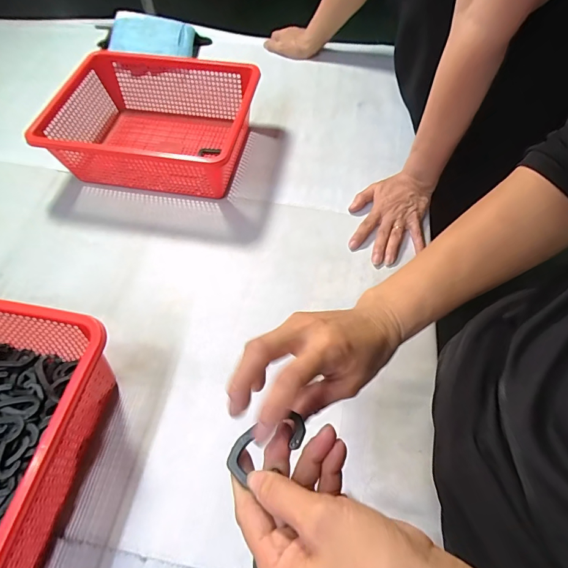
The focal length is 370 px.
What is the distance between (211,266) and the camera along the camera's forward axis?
1.757ft

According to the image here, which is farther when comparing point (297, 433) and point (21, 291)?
point (21, 291)

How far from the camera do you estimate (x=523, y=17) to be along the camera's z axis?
38.2 centimetres

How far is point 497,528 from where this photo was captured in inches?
10.83

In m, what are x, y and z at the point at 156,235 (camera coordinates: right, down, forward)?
(-0.194, -0.074, 0.568)

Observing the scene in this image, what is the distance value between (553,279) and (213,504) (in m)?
0.388

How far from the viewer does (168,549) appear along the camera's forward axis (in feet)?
1.209

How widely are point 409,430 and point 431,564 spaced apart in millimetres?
271

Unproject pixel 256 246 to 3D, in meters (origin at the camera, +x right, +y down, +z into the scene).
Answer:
(-0.042, -0.055, 0.556)

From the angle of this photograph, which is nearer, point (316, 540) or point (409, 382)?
point (316, 540)

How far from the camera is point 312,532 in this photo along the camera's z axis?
172 millimetres

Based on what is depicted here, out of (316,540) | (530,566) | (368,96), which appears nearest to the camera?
(316,540)

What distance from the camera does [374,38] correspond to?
0.834 meters

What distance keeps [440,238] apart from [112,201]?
520mm

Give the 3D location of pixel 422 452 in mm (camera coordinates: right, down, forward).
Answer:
(153, 185, 410)

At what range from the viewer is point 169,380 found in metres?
0.457

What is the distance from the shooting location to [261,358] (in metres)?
0.233

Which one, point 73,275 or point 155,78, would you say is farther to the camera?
point 155,78

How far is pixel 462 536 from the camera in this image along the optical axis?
287 millimetres

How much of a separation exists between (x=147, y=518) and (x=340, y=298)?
33.8 centimetres

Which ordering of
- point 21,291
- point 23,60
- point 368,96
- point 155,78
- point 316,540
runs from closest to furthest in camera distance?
point 316,540, point 21,291, point 155,78, point 368,96, point 23,60

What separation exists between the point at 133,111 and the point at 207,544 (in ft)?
2.334

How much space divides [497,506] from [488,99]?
0.442 m
